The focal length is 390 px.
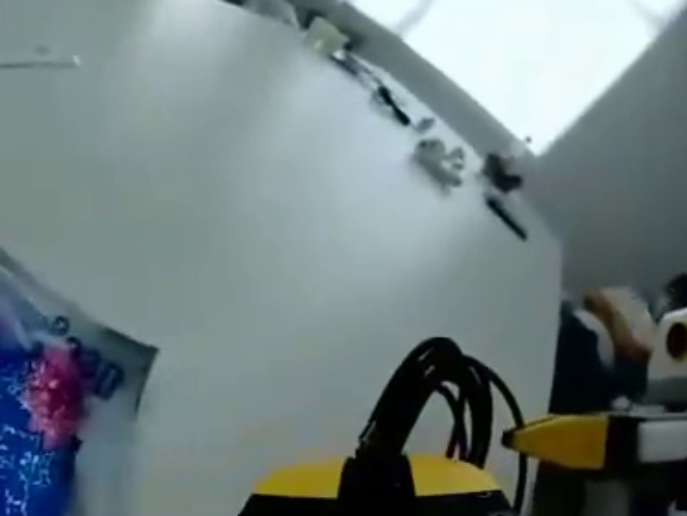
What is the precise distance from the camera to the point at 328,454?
0.624ft

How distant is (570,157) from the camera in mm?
1893

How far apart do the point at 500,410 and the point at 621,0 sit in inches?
97.91

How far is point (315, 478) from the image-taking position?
0.090 meters

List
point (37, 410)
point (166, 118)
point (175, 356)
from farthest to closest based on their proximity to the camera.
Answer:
point (166, 118) > point (175, 356) > point (37, 410)

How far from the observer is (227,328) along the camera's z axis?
0.211m

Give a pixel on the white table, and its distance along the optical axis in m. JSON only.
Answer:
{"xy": [253, 205], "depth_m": 0.310}

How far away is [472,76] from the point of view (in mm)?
2050

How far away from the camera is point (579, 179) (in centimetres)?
189.4

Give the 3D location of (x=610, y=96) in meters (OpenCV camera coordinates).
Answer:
(1.469, -0.944, 1.682)

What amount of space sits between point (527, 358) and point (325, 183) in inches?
12.65

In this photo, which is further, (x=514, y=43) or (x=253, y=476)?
(x=514, y=43)

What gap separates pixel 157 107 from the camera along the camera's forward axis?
0.327 meters

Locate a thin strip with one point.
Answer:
(11,67)

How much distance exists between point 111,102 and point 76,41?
155 millimetres

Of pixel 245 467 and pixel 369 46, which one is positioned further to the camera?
pixel 369 46

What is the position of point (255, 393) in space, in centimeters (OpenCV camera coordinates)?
(-4.7, 7.0, 19.2)

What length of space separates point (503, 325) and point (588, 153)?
6.334ft

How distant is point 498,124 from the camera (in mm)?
2033
